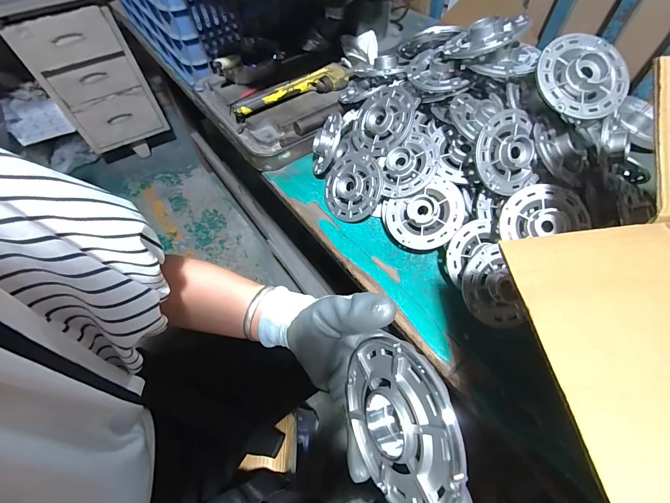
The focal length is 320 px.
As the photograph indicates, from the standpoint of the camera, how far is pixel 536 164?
44.2 centimetres

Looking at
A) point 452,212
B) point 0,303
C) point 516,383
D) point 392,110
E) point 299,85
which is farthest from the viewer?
point 299,85

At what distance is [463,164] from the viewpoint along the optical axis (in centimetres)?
47.5

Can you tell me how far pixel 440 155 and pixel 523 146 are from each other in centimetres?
10.8

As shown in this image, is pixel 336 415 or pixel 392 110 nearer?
pixel 392 110

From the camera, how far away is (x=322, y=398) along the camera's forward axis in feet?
3.30

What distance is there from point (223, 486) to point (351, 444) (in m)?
0.24

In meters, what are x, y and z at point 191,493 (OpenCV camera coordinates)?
(-0.157, 0.265, 0.347)

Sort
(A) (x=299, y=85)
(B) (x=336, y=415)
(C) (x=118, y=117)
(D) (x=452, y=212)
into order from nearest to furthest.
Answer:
(D) (x=452, y=212) < (A) (x=299, y=85) < (B) (x=336, y=415) < (C) (x=118, y=117)

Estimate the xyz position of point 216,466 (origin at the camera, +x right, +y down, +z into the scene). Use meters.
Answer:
(-0.143, 0.260, 0.383)

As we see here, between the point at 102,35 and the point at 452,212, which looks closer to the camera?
the point at 452,212

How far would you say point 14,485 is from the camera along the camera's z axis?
184 mm

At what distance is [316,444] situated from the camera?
954mm

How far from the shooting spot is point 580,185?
0.43m

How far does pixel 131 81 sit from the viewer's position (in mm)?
1360

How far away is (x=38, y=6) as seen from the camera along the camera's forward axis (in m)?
1.13

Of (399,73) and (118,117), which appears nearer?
(399,73)

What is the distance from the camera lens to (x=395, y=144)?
49.0 cm

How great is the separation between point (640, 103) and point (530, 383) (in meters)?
0.68

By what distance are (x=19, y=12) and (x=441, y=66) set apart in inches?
59.68

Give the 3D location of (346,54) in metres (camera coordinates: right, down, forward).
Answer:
(0.026, -0.430, 0.693)

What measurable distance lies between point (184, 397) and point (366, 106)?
0.51m

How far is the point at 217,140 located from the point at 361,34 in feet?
3.18
